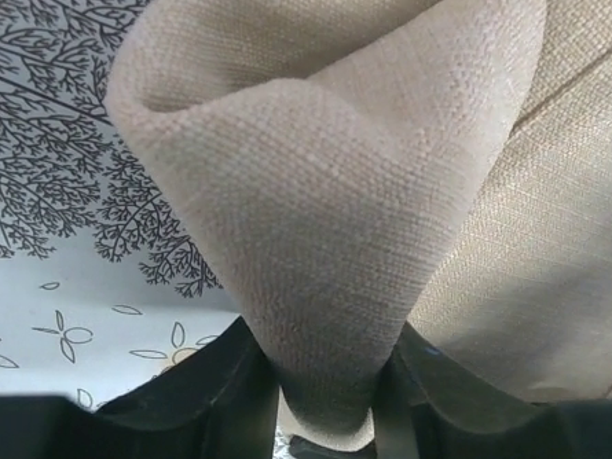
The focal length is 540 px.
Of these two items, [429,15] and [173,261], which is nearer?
[429,15]

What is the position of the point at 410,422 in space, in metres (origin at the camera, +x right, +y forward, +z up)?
(0.013, 0.068, -0.025)

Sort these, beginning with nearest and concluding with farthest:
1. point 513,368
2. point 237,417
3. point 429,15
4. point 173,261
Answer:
point 237,417, point 429,15, point 173,261, point 513,368

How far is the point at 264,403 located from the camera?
0.104m

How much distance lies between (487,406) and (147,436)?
0.161ft

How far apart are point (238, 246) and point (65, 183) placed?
0.141 feet

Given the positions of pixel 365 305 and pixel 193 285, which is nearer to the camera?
pixel 365 305

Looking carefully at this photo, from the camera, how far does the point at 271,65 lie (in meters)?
0.104

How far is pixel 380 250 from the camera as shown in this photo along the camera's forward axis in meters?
0.092

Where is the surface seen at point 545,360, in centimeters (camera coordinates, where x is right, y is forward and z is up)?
(9.7, 21.4, -5.3)

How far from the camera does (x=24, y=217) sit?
11.3 centimetres

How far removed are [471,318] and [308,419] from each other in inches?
2.92

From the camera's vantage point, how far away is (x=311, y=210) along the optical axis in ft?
0.282

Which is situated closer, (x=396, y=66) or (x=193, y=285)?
(x=396, y=66)

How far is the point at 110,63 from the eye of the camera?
0.097 m

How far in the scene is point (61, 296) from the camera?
13.0 cm

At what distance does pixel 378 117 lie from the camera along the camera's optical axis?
8.9 cm

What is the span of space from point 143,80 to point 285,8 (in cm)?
2.8

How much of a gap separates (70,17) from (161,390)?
0.203ft

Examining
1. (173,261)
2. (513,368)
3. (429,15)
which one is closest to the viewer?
(429,15)

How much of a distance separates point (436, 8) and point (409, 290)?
52 mm

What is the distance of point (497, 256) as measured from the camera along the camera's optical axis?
0.521 ft

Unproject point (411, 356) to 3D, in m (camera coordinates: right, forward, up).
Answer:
(0.019, 0.096, -0.023)
